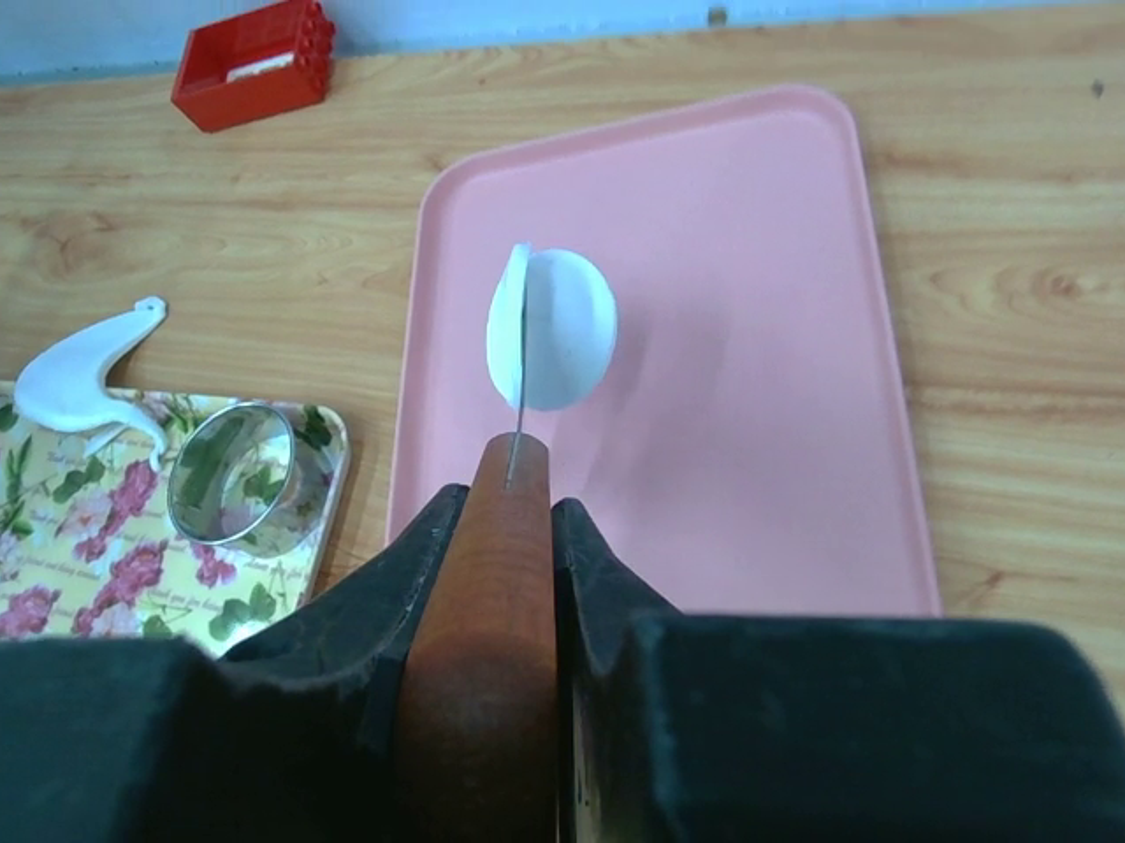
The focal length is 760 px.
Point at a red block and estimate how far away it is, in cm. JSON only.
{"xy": [257, 57], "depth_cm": 50.6}
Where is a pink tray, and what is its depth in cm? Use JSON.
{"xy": [733, 448], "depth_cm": 31.3}
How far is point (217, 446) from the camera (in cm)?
37.9
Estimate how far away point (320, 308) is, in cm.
42.2
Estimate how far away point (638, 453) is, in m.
0.326
